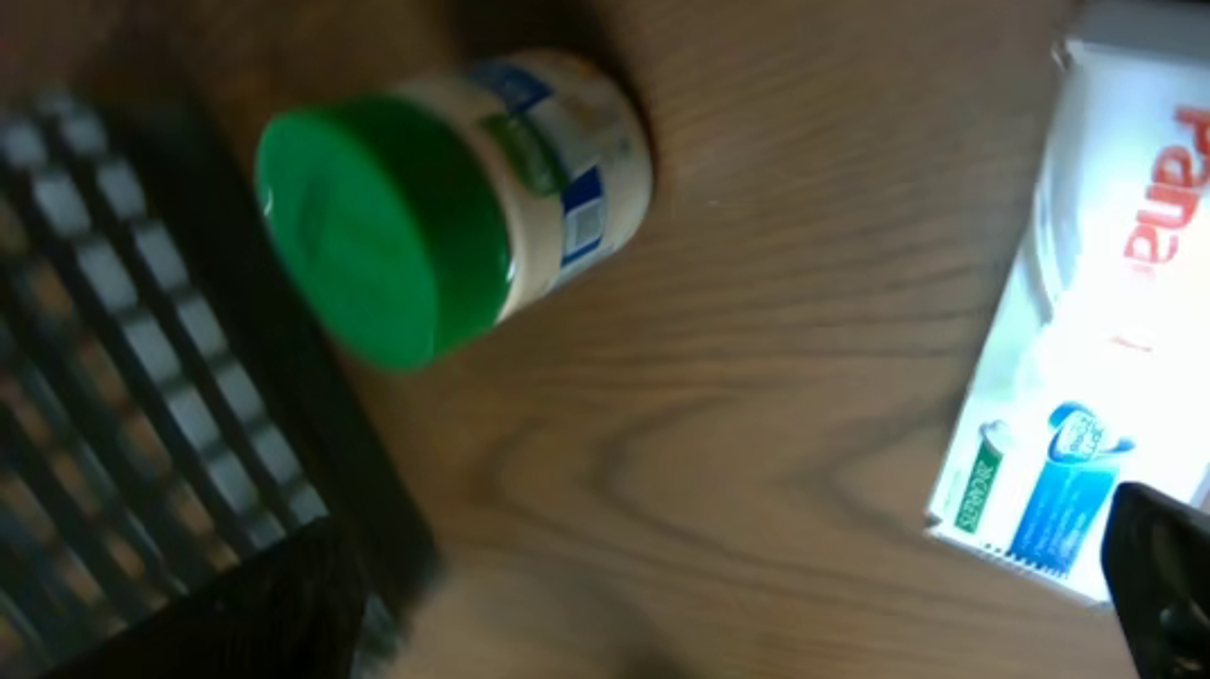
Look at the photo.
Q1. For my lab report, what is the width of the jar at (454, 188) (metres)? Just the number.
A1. 0.062

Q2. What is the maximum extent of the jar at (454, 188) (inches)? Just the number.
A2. 3.9

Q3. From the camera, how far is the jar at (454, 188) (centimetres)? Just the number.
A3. 16.3

